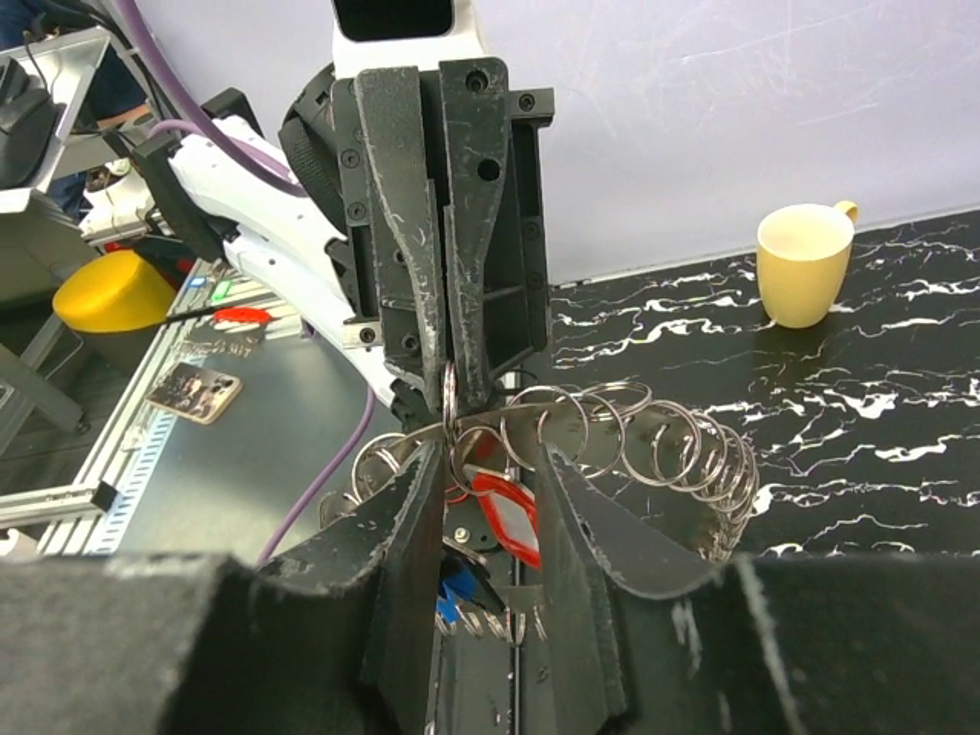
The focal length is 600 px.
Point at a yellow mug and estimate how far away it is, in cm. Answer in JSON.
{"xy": [804, 238], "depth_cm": 56.6}
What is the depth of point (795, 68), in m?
0.608
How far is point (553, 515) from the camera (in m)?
0.095
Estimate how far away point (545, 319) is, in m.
0.215
